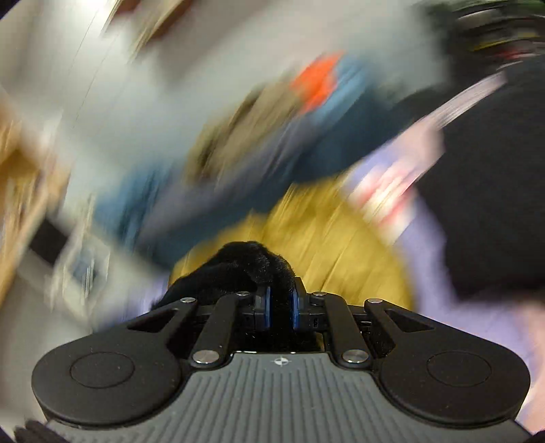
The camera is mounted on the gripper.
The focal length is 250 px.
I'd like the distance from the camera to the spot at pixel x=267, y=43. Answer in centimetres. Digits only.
107.5
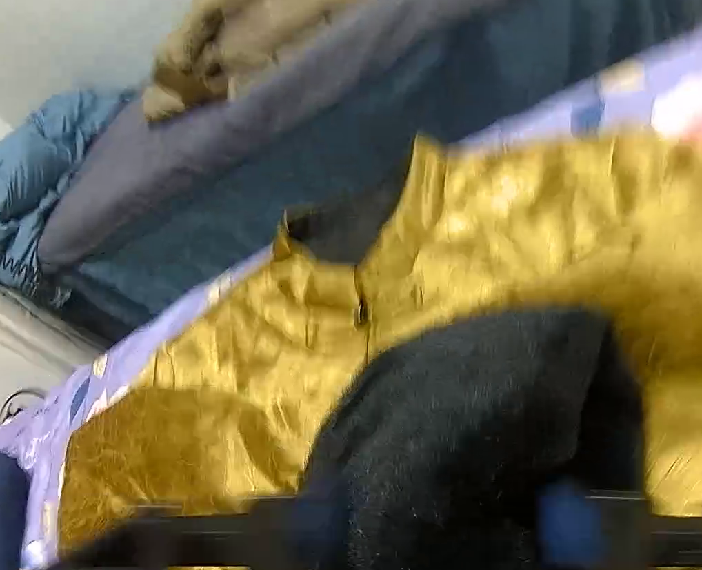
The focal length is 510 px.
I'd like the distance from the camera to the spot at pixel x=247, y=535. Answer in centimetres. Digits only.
7.8
